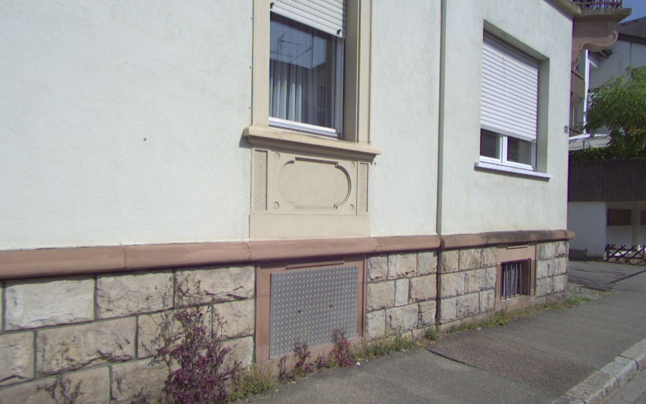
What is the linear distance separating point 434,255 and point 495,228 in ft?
4.64

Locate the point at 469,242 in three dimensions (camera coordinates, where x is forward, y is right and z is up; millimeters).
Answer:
(5176, 1690, -460)

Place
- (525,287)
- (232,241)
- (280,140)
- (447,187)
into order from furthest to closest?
(525,287) → (447,187) → (280,140) → (232,241)

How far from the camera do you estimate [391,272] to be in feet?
14.3

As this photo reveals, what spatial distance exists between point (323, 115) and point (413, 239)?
1.55 m

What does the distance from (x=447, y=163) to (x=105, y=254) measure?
383 cm

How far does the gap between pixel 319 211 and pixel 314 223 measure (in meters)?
0.13

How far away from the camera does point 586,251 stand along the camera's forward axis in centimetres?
1520

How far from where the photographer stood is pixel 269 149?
344 cm

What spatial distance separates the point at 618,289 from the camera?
9.89 meters

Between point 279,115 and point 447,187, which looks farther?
point 447,187

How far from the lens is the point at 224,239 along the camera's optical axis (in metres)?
3.15

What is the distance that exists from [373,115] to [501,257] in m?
2.88

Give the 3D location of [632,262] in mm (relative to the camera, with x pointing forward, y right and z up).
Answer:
(14342, 9715, -1836)

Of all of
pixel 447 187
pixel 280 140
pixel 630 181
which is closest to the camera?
pixel 280 140

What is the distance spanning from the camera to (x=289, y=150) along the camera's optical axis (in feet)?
11.7

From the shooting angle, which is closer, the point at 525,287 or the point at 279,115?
the point at 279,115

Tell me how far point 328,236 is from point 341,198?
38 cm

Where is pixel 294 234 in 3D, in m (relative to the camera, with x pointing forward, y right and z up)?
(3.59, -0.24, -0.26)

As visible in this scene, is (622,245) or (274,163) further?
(622,245)

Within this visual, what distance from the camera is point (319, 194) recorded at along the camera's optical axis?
383cm

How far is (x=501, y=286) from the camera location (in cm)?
587

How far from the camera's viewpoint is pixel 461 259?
516 centimetres
